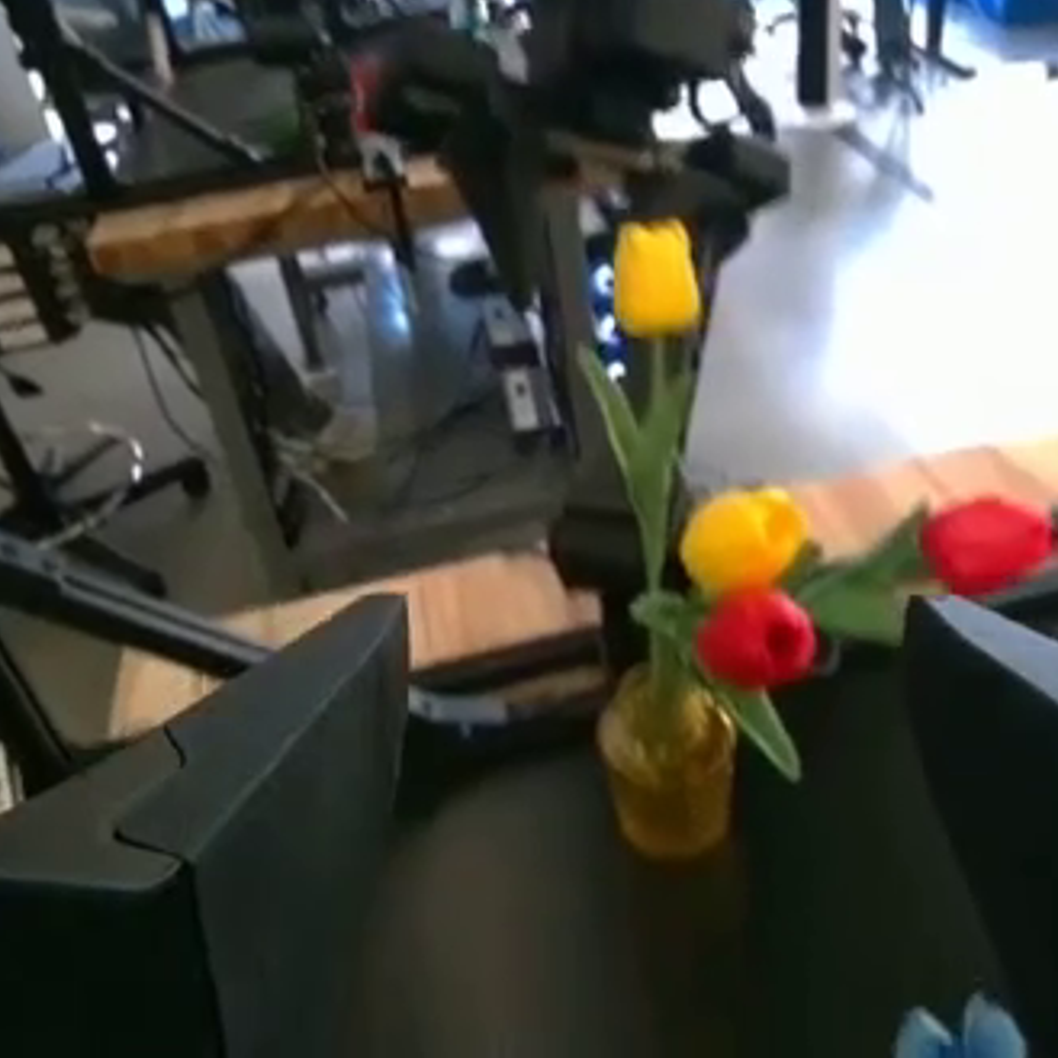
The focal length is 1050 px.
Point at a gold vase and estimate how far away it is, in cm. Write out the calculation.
Location: (667, 770)
Edges: (647, 660), (697, 856)
Span in the image = sqrt((697 - 647)**2 + (856 - 660)**2) = 202 px
True span ~ 11.3 cm
Depth = focal length * true span / span in the image = 1050 * 11.3 / 202 = 58.7 cm
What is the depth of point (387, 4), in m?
2.03
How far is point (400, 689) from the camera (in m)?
0.10
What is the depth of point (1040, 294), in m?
2.65
